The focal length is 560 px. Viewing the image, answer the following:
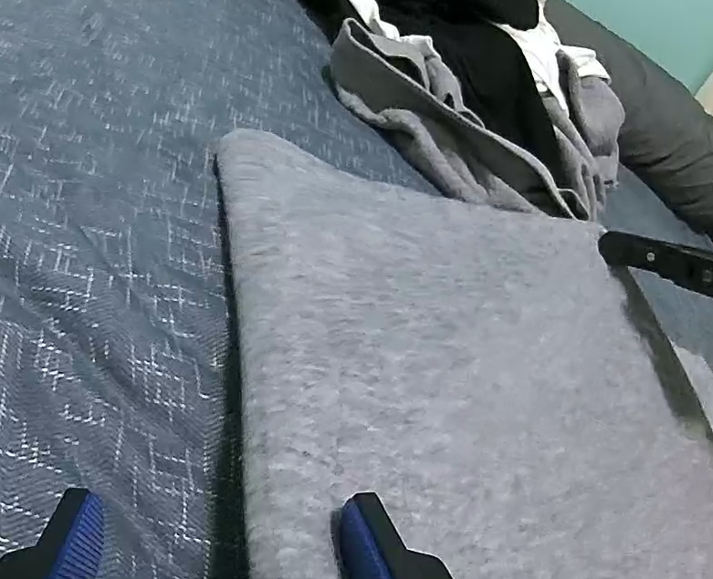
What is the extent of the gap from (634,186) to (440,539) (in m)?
0.888

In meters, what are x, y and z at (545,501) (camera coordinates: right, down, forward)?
(0.067, 0.068, 0.172)

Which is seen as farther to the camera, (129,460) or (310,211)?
(310,211)

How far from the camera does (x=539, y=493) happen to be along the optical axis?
0.566ft

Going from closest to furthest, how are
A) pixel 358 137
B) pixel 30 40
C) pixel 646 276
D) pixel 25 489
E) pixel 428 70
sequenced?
pixel 25 489
pixel 30 40
pixel 358 137
pixel 428 70
pixel 646 276

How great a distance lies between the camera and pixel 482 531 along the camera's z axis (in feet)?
0.490

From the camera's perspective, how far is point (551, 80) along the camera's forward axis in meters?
0.540

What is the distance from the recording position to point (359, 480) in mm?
133

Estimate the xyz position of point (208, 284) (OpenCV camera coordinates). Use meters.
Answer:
(-0.049, -0.002, 0.183)

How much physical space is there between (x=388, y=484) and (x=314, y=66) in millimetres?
330

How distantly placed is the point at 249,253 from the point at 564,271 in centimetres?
17.2

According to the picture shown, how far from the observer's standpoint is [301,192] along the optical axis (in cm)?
22.6

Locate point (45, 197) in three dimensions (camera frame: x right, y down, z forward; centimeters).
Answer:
(-10.3, -3.4, 16.7)

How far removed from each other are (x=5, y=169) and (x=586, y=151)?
485 millimetres

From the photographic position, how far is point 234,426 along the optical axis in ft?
0.500

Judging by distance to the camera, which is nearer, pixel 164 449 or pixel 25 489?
pixel 25 489

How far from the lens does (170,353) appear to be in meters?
0.155

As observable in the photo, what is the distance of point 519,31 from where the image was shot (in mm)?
510

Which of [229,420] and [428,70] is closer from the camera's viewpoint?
[229,420]

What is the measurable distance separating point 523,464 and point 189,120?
20.5 cm

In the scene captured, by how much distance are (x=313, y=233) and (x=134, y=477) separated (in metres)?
0.112

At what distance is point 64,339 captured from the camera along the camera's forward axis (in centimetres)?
13.7

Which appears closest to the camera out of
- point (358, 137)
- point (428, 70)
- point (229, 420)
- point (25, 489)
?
point (25, 489)
